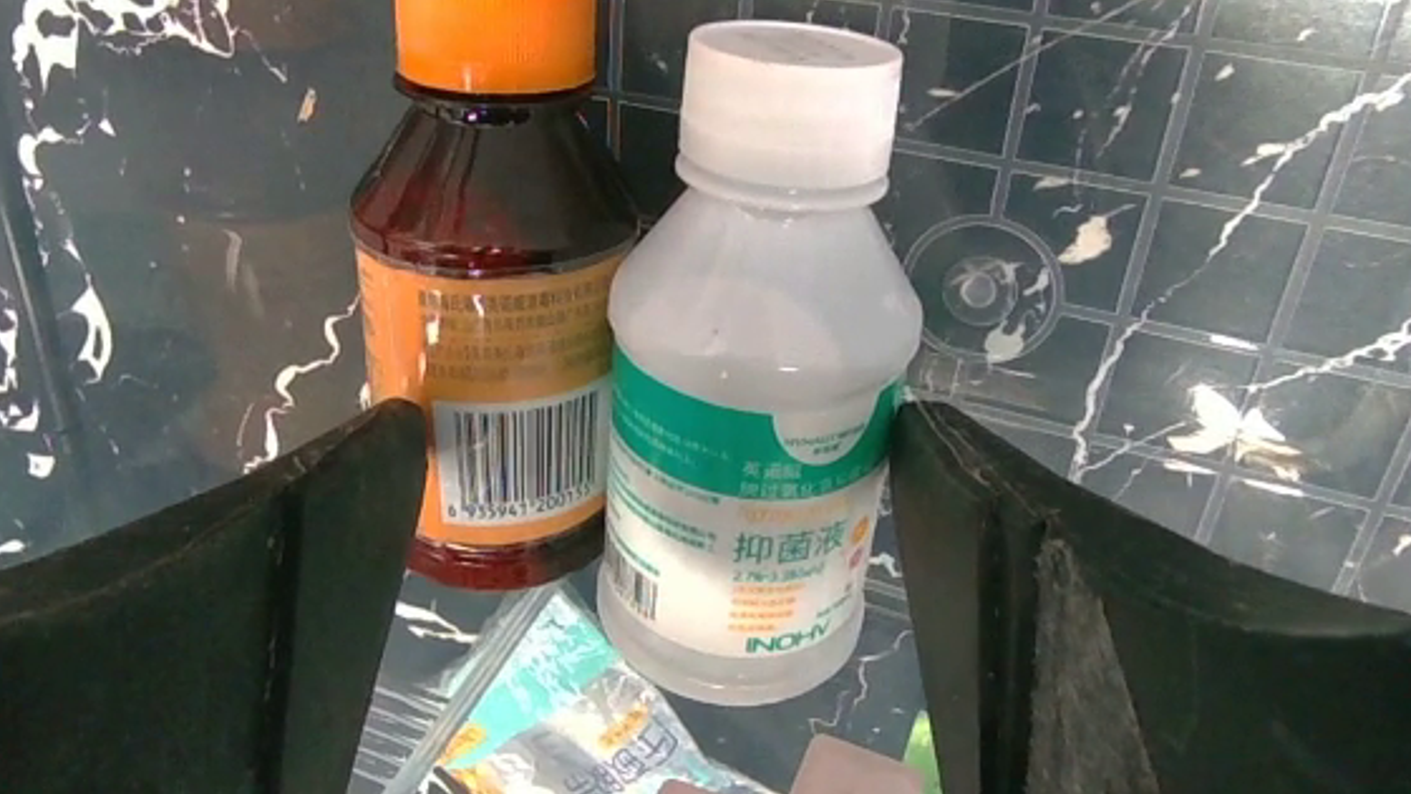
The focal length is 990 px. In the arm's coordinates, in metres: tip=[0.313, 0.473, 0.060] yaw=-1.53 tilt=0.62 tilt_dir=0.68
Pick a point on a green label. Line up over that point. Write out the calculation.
Green label: at (721, 432)
Where the gripper would land: (656, 415)
Offset right in the image: about 0.014 m
Offset up in the image: about 0.006 m
Image right, in the arm's axes = (cos(yaw), sin(yaw)) = (cos(-1.53), sin(-1.53)) = (0.041, -0.999)
Image up, in the arm's axes = (-sin(yaw), cos(yaw)) = (0.999, 0.041)
Move = offset right * image right + offset up * image up = 0.014 * (0.041, -0.999) + 0.006 * (0.999, 0.041) = (0.007, -0.014) m
New position = tip + move = (0.313, 0.473) + (0.007, -0.014) = (0.320, 0.459) m
Distance to move = sqrt(0.007^2 + (-0.014)^2) = 0.016 m
Lined up before moving (within 0.02 m)? 0.016 < 0.02, so yes
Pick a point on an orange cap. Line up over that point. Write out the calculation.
Orange cap: at (495, 26)
Where the gripper would land: (656, 415)
Offset right in the image: about -0.022 m
Offset up in the image: about 0.057 m
Image right, in the arm's axes = (cos(yaw), sin(yaw)) = (cos(-1.53), sin(-1.53)) = (0.041, -0.999)
Image up, in the arm's axes = (-sin(yaw), cos(yaw)) = (0.999, 0.041)
Move = offset right * image right + offset up * image up = -0.022 * (0.041, -0.999) + 0.057 * (0.999, 0.041) = (0.056, 0.024) m
New position = tip + move = (0.313, 0.473) + (0.056, 0.024) = (0.369, 0.497) m
Distance to move = sqrt(0.056^2 + 0.024^2) = 0.061 m
Lined up before moving (within 0.02 m)? 0.061 >= 0.02, so no
